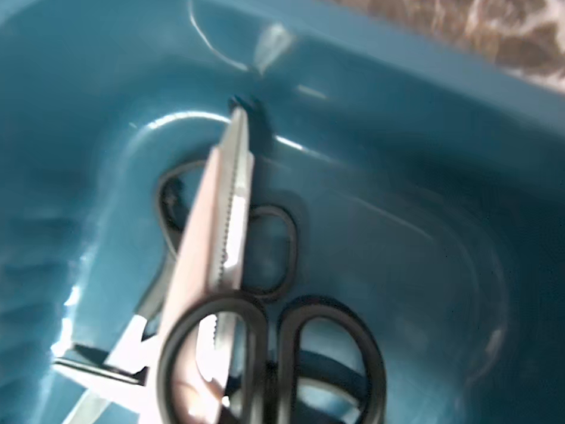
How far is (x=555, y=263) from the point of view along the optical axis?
4.02 inches

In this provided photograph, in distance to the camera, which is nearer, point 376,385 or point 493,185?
point 493,185

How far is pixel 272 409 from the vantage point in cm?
11.8

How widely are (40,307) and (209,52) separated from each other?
0.10 metres

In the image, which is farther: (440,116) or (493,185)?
(493,185)

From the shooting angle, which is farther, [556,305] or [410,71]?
[556,305]

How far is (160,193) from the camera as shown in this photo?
0.13 meters

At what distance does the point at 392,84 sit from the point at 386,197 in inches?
2.26

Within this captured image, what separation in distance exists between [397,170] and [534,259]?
0.129 ft

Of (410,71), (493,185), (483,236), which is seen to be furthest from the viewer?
(483,236)

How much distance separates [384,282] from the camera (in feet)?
0.43

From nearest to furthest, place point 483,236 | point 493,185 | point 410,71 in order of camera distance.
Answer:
point 410,71, point 493,185, point 483,236

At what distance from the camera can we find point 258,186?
13.1 cm

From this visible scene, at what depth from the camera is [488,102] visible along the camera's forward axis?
0.219 ft

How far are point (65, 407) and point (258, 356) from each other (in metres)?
0.09

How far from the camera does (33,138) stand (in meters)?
0.10

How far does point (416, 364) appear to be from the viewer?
13.1 cm

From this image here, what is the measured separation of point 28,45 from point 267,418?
0.11 meters

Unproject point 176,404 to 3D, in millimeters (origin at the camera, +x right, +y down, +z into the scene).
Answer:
(-33, 55, 119)

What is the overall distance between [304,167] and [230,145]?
0.03m

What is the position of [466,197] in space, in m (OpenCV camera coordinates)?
(0.049, -0.003, 0.117)

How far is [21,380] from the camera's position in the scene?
0.14 m

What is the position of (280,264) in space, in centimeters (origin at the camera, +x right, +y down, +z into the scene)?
(-0.1, 1.6, 13.2)
